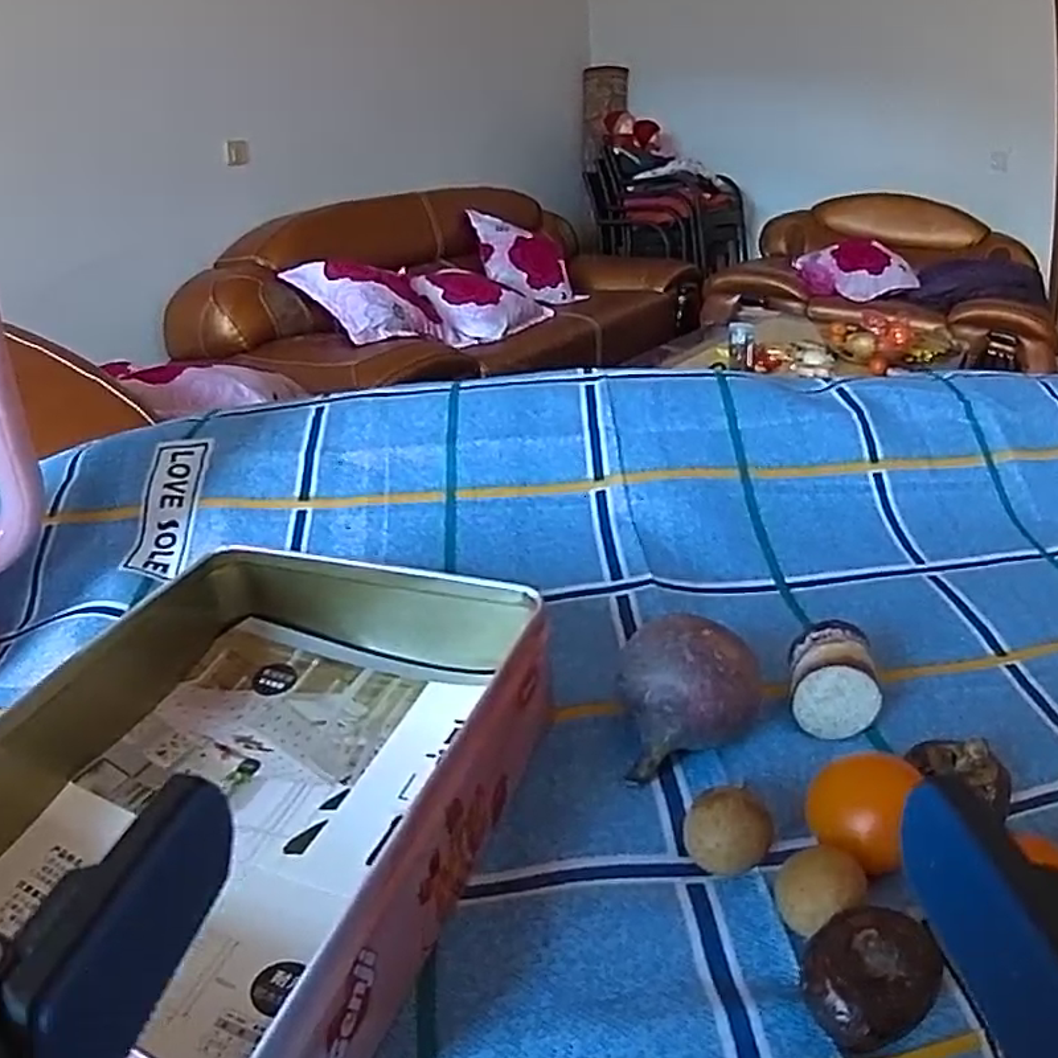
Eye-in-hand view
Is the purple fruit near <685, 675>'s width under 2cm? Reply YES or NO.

NO

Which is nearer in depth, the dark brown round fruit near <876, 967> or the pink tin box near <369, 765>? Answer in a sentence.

It looks like the dark brown round fruit is nearer.

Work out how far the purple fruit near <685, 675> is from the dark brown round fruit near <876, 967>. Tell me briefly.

11.2cm or so.

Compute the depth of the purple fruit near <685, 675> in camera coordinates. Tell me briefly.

Somewhere near 25.0cm.

